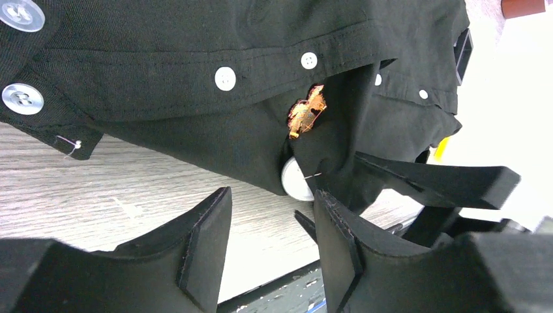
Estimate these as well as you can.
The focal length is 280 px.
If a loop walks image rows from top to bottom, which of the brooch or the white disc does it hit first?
The brooch
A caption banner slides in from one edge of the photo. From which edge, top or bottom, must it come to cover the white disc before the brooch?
Bottom
